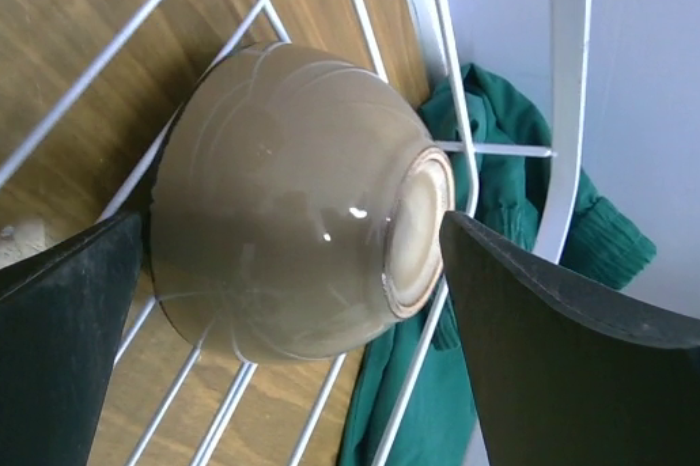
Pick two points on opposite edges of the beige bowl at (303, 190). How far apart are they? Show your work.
Real span ~ 8.9 cm
Opposite edges: (273, 360), (330, 56)
Apparent span = sqrt((330 - 273)**2 + (360 - 56)**2) = 309 px
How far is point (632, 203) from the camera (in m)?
0.440
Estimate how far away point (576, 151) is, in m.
0.199
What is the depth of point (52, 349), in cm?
10.0
